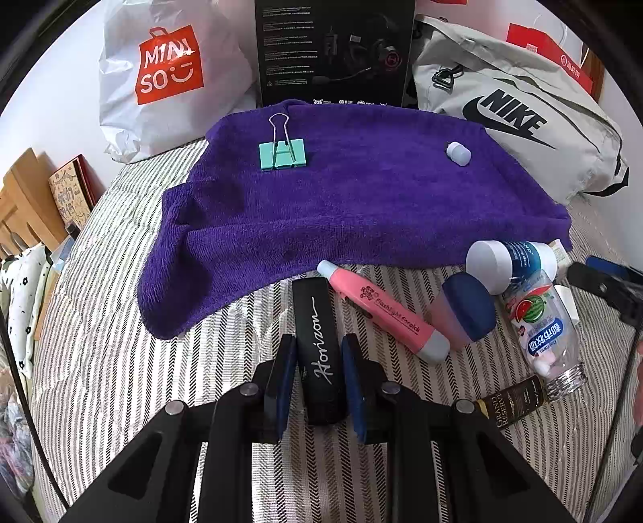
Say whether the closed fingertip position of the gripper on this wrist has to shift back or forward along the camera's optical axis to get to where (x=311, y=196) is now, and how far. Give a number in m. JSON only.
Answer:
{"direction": "forward", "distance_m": 0.055}

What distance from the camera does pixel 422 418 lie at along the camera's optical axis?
60 mm

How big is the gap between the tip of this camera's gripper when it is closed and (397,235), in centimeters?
7.4

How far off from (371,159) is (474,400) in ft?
0.72

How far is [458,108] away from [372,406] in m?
0.38

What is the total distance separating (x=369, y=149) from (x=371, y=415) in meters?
0.24

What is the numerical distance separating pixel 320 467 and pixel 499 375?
11.4cm

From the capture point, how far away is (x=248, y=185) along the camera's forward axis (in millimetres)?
194

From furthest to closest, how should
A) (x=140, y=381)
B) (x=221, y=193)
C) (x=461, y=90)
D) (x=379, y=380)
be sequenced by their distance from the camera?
(x=461, y=90), (x=221, y=193), (x=140, y=381), (x=379, y=380)

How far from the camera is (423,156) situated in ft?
0.76

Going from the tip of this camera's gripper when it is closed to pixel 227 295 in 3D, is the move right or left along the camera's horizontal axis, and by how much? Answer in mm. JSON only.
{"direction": "left", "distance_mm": 54}

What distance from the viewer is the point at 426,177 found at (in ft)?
0.68

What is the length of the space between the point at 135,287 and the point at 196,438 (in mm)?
141

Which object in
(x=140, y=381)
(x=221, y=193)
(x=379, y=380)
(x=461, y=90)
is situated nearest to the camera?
(x=379, y=380)

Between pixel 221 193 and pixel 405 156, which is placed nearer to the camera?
pixel 221 193

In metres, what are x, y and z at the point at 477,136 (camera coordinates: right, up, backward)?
(0.211, 0.189, -0.236)

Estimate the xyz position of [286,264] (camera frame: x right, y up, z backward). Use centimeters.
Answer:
(-1.8, 0.9, -14.2)

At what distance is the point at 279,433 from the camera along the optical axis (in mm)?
63

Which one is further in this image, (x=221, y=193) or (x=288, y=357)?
(x=221, y=193)

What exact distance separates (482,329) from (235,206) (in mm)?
177

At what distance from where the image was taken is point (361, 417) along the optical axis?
0.218 ft

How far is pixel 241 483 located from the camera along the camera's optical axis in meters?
0.04

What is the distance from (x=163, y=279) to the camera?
4.32 inches

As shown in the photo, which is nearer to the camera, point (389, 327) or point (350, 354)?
point (350, 354)

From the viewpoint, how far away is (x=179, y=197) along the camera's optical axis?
5.43 inches

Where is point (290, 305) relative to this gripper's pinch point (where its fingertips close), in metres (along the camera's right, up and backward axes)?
(-0.016, 0.020, -0.011)

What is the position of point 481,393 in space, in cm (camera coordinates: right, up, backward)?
(9.3, -6.5, -10.7)
